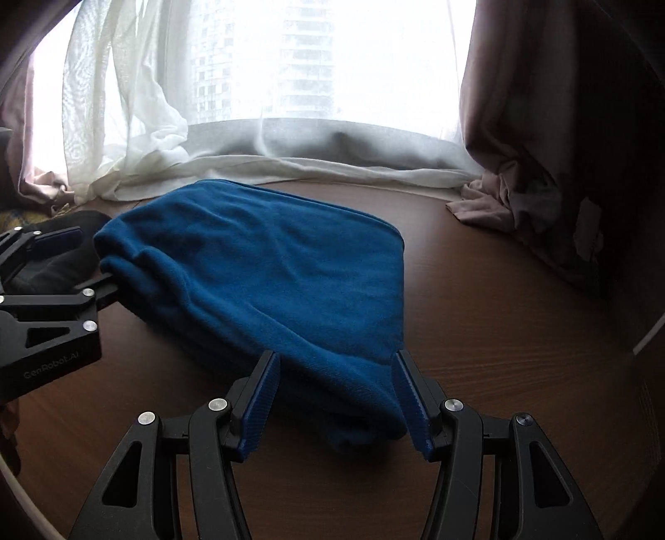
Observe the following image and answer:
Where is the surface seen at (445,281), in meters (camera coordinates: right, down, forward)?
(0.123, -0.004, 0.271)

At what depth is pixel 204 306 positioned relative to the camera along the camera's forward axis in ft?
0.425

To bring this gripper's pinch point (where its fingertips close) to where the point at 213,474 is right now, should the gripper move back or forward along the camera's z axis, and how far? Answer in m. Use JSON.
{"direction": "back", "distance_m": 0.085}

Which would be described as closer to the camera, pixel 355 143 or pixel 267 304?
pixel 267 304

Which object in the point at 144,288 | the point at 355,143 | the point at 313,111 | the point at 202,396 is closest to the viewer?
the point at 144,288

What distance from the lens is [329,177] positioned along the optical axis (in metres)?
0.431

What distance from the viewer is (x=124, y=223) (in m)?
0.131

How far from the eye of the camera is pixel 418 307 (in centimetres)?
23.9

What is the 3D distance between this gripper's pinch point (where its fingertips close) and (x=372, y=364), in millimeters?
30

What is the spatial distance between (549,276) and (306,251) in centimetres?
39.2

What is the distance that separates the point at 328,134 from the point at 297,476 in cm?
53.5

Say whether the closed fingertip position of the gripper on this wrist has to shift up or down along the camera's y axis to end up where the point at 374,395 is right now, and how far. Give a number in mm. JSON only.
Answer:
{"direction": "down", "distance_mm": 22}

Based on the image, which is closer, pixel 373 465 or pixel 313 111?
pixel 373 465

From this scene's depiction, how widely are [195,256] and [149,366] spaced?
10.6cm

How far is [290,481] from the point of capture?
12.4 cm

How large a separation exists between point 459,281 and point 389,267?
121mm

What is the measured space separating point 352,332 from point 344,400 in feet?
0.152

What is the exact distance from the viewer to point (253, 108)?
39.3cm

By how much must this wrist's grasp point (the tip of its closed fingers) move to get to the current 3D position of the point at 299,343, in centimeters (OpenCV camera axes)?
(-2.1, -0.5, 0.3)

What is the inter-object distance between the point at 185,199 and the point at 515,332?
335 millimetres

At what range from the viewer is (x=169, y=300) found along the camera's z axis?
125mm

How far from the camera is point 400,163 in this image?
1.569ft

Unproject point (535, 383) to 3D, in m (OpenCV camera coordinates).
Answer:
(0.196, 0.097, 0.181)

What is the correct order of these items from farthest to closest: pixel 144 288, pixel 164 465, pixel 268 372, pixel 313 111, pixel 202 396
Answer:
pixel 313 111, pixel 202 396, pixel 144 288, pixel 268 372, pixel 164 465

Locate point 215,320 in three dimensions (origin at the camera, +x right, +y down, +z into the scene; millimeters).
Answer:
(-66, 20, 128)

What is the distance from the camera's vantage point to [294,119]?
423 mm
